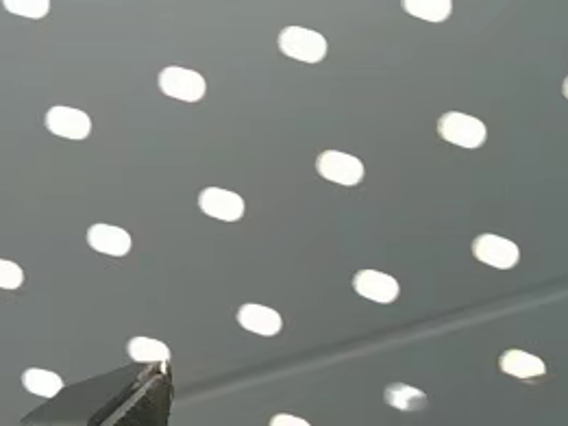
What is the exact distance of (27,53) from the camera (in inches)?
6.91

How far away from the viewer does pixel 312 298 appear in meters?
0.173

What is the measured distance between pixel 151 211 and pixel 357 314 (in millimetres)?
46

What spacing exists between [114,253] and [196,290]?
1.8 centimetres

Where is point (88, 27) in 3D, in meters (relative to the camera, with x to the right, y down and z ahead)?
(-0.038, -0.036, 0.174)

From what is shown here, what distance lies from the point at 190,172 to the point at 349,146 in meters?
0.032

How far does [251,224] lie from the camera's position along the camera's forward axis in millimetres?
173

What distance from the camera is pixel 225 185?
17.3cm

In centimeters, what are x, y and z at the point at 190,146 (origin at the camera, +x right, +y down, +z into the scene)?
(-1.8, -1.3, 17.3)

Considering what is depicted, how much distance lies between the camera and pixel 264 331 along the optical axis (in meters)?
0.174

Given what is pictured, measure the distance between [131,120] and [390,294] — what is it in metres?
0.062

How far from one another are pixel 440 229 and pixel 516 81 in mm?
31

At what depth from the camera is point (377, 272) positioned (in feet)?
0.559

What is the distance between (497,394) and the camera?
0.169 meters

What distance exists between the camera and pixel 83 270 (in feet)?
0.583

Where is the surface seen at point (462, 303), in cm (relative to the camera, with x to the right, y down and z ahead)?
(3.5, 1.8, 16.9)

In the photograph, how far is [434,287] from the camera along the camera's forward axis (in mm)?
169

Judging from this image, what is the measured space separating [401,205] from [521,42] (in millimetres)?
38
